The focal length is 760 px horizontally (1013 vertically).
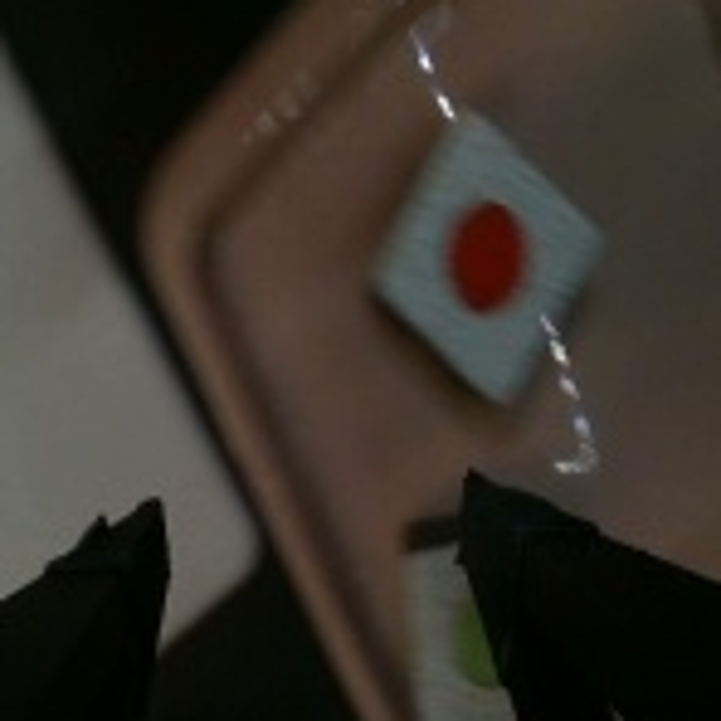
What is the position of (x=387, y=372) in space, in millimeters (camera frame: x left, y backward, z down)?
(-6, -196, 3)

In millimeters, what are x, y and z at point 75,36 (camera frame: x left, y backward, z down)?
(70, -185, -60)

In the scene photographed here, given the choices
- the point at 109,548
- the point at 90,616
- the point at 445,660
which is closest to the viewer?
the point at 90,616

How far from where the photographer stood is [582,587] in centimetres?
10.1

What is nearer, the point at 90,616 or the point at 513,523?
the point at 90,616

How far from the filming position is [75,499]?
192 millimetres

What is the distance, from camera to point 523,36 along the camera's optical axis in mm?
192

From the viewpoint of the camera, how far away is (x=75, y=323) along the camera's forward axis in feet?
0.622

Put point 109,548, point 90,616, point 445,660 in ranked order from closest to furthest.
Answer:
point 90,616 < point 109,548 < point 445,660

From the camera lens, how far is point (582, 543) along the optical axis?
0.114m

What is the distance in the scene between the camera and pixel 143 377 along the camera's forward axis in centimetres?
19.2

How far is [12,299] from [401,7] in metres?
0.110

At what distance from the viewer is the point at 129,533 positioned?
120 millimetres

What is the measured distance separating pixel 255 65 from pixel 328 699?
122 millimetres

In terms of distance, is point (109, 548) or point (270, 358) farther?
point (270, 358)

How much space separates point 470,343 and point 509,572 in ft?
0.191

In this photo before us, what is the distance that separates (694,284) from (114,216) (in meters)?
0.144

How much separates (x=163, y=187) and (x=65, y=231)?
2.9cm

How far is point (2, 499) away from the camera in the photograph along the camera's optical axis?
0.191 metres

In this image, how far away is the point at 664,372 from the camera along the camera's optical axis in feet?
0.655

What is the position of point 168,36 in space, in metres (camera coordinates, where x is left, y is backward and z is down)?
(0.047, -0.187, -0.059)

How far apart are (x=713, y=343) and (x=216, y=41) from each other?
13.5cm

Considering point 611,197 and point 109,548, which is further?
point 611,197
